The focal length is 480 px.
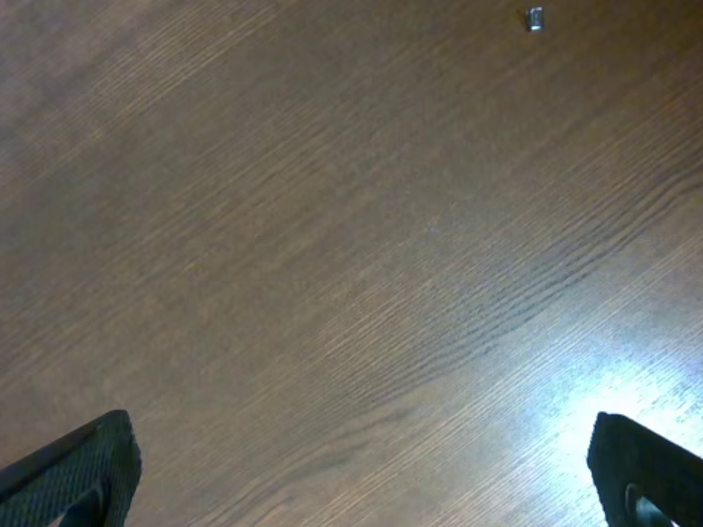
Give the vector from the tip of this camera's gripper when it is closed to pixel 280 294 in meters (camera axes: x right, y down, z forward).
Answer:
(-0.051, -0.013, 0.233)

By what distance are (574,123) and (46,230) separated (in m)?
0.375

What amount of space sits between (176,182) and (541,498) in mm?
335

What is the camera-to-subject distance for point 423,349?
1.076 feet

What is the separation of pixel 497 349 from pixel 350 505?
0.483ft

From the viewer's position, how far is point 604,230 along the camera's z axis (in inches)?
13.08

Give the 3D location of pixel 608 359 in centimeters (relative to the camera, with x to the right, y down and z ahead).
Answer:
(18.2, 6.8, 33.0)

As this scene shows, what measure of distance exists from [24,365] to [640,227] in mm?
438

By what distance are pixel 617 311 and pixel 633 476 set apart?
288 millimetres

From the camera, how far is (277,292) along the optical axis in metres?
0.328

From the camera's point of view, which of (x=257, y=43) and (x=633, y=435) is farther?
(x=257, y=43)

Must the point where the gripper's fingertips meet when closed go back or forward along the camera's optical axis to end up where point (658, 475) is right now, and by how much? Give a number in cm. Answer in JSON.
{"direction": "back", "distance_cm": 2.2}

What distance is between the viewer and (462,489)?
12.82 inches

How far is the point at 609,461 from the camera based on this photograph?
8.7 centimetres

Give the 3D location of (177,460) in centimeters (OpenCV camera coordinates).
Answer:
(-11.7, 13.3, 32.3)

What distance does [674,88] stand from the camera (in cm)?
33.6

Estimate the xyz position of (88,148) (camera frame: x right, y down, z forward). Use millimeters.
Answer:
(-179, -79, 328)

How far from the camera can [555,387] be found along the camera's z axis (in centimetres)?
32.9

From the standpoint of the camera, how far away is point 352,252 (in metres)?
0.329

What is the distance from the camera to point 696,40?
337 millimetres

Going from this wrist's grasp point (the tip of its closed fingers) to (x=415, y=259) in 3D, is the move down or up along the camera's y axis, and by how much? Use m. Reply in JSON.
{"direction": "up", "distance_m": 0.037}

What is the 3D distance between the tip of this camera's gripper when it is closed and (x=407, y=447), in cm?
25.1

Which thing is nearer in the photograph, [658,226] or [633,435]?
[633,435]

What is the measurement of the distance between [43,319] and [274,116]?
0.684 ft

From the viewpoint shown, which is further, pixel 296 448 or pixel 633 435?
pixel 296 448
